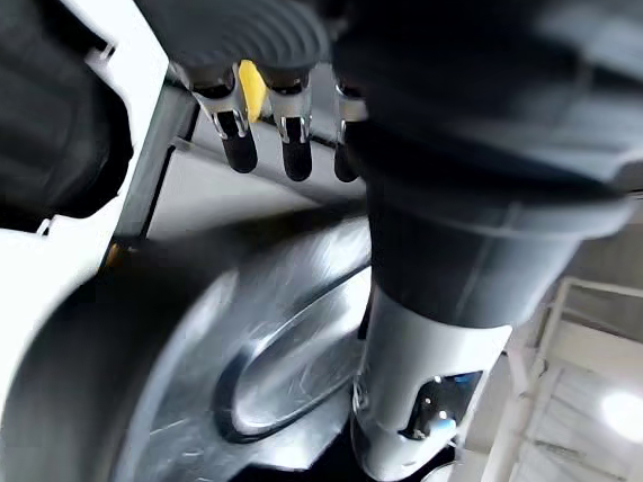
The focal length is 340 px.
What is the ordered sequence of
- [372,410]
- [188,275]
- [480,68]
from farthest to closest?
[188,275] > [372,410] > [480,68]

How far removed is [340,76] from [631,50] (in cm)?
4.7

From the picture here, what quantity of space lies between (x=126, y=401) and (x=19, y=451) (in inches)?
1.55

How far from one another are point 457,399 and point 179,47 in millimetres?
124

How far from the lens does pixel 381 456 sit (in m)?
0.133

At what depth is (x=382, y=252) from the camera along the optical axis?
3.06 inches

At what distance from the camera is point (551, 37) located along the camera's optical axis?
0.156 feet

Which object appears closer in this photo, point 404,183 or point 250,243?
point 404,183

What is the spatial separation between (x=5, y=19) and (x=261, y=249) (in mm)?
169

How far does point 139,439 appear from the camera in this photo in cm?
12.8

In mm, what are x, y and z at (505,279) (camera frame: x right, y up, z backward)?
(37, -8, -66)

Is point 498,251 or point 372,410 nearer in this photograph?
point 498,251

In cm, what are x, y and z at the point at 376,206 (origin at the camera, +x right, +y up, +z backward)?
(1.2, 0.7, -7.4)

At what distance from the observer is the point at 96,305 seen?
0.138 metres

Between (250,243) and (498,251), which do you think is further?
(250,243)

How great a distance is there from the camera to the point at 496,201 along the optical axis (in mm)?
55

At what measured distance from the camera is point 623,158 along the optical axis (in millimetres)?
59

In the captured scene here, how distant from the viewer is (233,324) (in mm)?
156

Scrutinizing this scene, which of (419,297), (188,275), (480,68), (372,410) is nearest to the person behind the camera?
(480,68)

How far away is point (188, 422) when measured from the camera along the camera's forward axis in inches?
6.20

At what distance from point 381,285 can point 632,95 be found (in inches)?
2.24

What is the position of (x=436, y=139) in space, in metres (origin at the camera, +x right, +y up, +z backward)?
(0.020, 0.018, -0.059)

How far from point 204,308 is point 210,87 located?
83 mm
